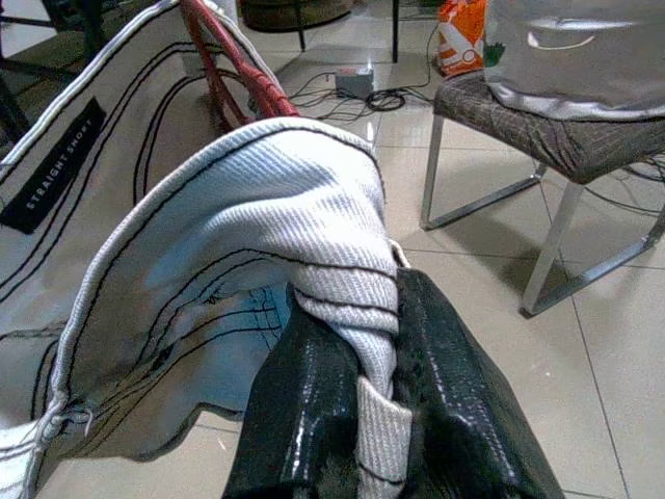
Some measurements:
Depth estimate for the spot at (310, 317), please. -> Approximately 66 mm.
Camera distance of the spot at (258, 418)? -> Approximately 58 mm.
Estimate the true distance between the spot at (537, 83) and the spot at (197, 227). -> Approximately 845 mm.
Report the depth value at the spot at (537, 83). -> Approximately 762 mm.
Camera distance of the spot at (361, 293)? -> Approximately 67 mm.
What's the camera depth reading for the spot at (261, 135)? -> Approximately 69 mm.
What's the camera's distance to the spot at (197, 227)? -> Approximately 79 mm.
